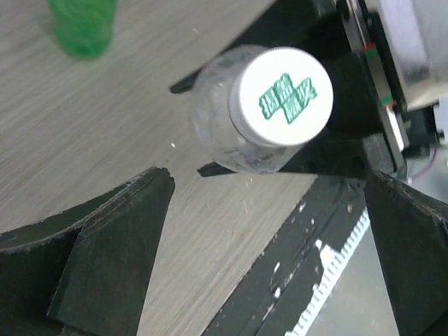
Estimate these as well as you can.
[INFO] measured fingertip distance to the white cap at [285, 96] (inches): 2.0
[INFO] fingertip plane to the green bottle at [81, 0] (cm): 20.9
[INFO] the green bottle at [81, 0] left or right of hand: left
